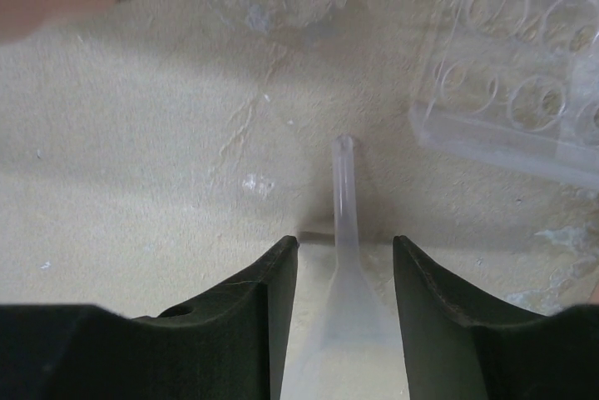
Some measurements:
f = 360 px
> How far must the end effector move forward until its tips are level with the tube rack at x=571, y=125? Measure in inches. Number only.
0.9
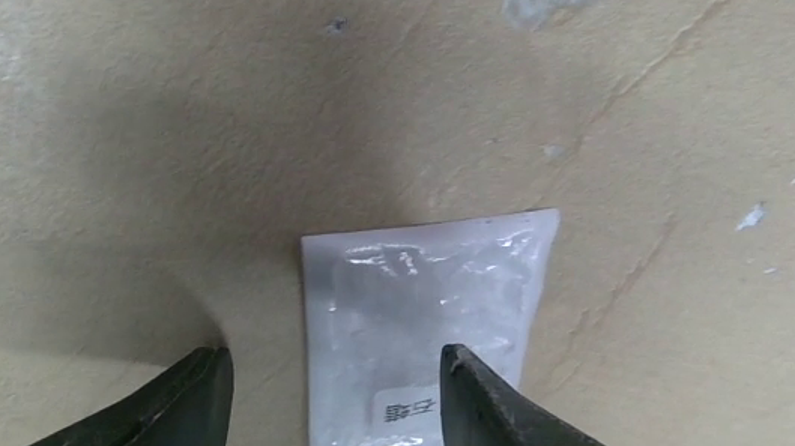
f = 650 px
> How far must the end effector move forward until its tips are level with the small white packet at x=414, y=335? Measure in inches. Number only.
0.4
